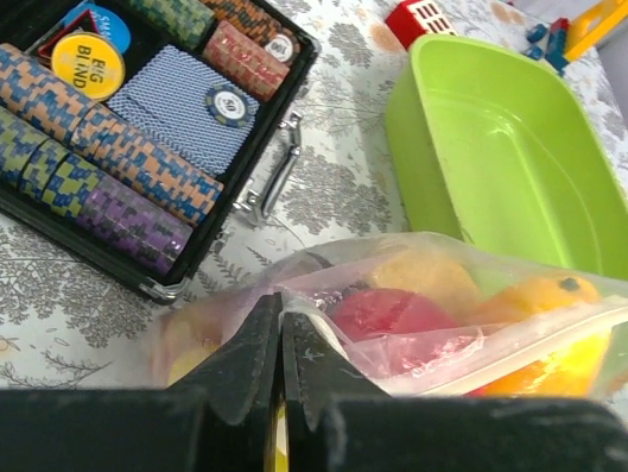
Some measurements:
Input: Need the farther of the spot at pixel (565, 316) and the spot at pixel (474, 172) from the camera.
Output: The spot at pixel (474, 172) is deeper.
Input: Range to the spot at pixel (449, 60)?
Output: Looks like 55.8 cm.
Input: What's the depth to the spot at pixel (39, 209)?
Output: 30.9 cm or so.
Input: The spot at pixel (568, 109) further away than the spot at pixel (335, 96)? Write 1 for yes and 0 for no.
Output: 1
